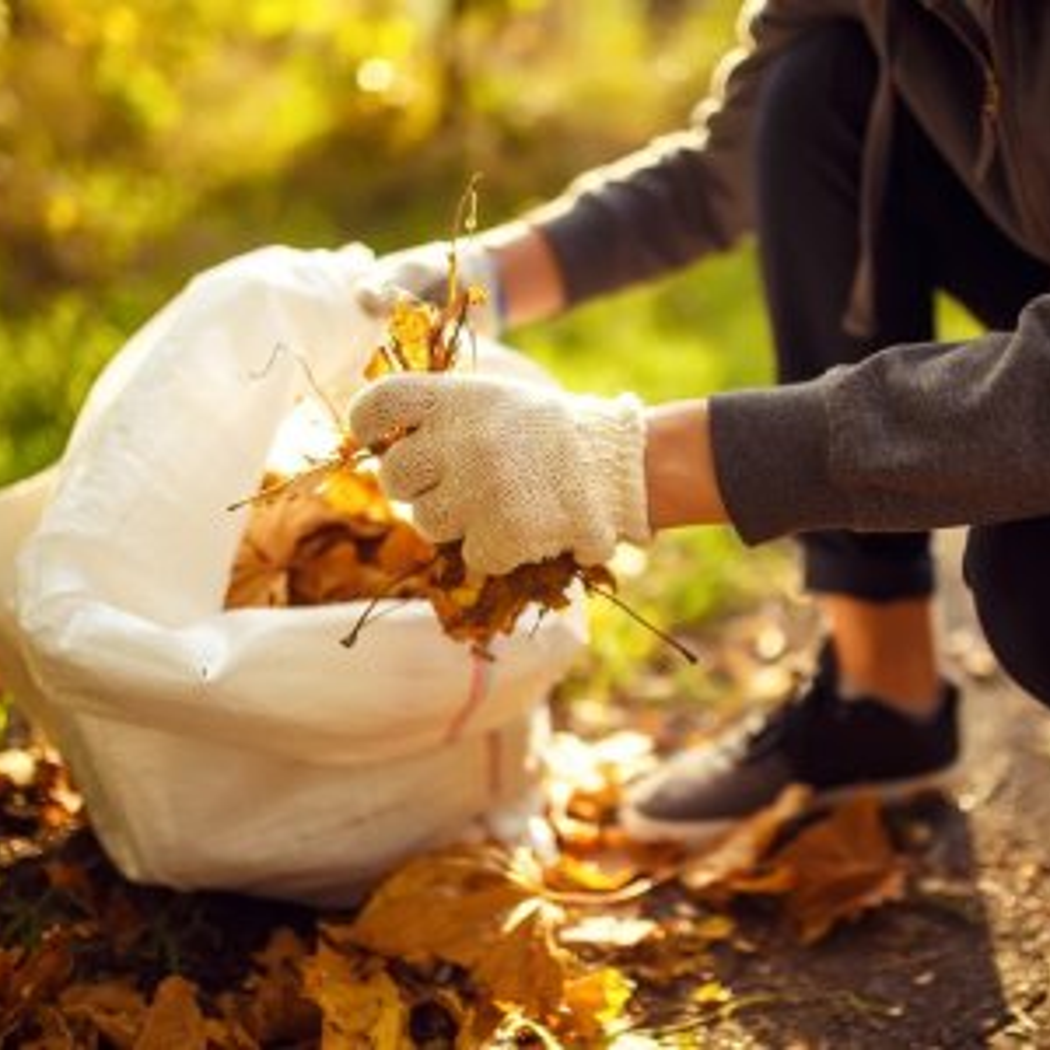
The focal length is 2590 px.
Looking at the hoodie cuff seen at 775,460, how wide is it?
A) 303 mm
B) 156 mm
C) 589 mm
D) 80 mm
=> D
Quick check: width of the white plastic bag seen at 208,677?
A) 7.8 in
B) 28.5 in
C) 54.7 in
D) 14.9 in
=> D
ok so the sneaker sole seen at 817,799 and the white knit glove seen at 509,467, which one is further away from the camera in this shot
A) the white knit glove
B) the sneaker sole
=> B
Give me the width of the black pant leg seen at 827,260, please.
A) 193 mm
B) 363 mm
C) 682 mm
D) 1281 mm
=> A
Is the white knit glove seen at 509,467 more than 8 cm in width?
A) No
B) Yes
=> B
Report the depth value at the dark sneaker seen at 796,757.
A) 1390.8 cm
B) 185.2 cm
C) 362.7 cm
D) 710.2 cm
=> B
